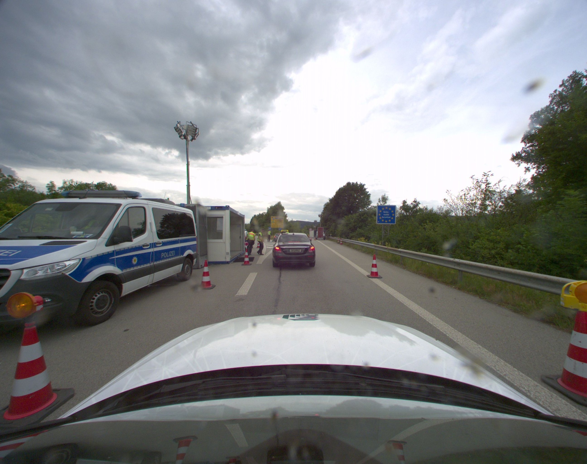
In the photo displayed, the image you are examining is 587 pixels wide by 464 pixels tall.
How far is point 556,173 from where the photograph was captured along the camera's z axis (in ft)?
27.0

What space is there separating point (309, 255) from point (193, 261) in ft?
13.7

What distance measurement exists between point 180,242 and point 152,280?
1.57 metres

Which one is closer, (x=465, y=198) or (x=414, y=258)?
(x=414, y=258)

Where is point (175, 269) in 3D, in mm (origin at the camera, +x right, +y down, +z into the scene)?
(-3472, 1090, 6257)

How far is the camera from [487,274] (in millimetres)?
5206

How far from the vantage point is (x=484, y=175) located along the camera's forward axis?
39.3 feet

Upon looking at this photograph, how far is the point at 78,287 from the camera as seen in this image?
3311 mm

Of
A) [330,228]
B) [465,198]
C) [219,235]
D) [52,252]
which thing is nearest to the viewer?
[52,252]

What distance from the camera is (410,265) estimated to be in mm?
8971

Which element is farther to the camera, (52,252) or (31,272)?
(52,252)

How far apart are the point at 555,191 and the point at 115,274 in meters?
13.2

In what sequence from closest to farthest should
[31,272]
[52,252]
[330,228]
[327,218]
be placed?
[31,272], [52,252], [330,228], [327,218]

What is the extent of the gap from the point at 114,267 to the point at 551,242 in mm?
10735

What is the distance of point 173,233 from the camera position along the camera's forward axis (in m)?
6.15

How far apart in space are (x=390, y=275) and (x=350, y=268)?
6.04 feet

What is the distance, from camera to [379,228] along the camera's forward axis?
2077 cm

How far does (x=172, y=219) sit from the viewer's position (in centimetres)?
723

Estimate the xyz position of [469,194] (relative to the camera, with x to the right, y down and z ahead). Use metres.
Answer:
(10.43, -2.16, 13.33)

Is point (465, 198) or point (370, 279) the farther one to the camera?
point (465, 198)

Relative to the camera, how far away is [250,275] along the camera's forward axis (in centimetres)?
766

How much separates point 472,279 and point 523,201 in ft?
29.6

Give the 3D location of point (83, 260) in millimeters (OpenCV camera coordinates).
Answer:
(-3342, 460, 3433)
